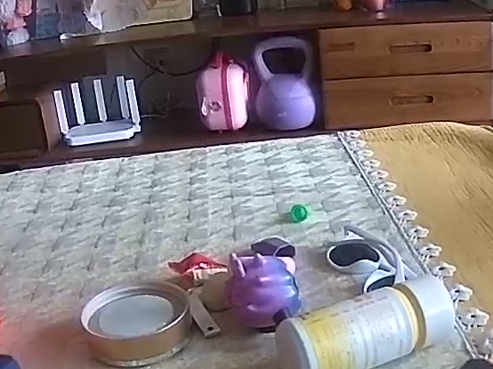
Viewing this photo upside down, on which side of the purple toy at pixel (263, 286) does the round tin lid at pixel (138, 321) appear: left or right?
Right
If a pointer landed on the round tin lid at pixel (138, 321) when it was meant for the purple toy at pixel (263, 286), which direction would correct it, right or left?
Right
